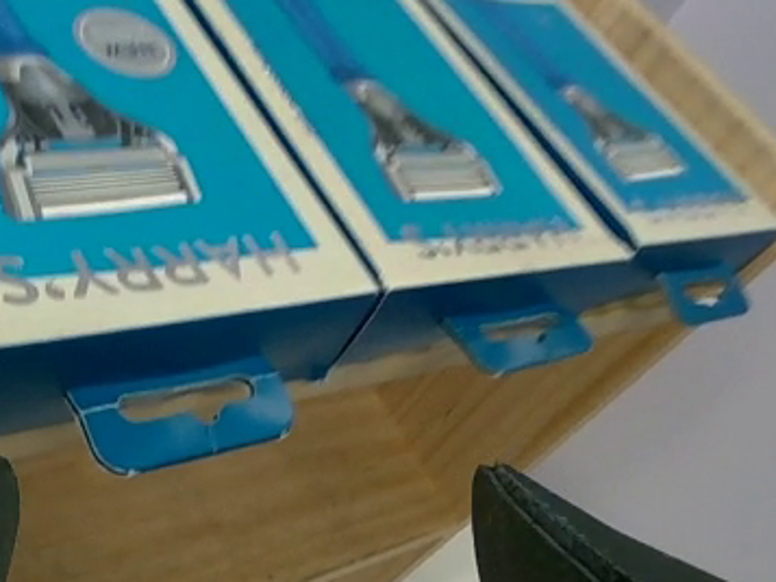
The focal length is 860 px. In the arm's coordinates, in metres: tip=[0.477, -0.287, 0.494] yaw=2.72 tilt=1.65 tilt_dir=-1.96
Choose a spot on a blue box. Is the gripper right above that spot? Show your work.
Blue box: pixel (485, 248)
Where the gripper would land: (231, 499)
Offset right in the image ~ 0.069 m
Offset up in the image ~ 0.103 m
Image right, in the arm's axes = (cos(yaw), sin(yaw)) = (cos(2.72), sin(2.72)) = (-0.912, 0.409)
Image up, in the arm's axes = (-sin(yaw), cos(yaw)) = (-0.409, -0.912)
Move = offset right * image right + offset up * image up = 0.069 * (-0.912, 0.409) + 0.103 * (-0.409, -0.912) = (-0.105, -0.066) m
Goal = tip + move = (0.477, -0.287) + (-0.105, -0.066) = (0.372, -0.353) m
Distance to move = sqrt((-0.105)**2 + (-0.066)**2) = 0.124 m
Lined up (within 0.02 m)? 0.124 >= 0.02, so no
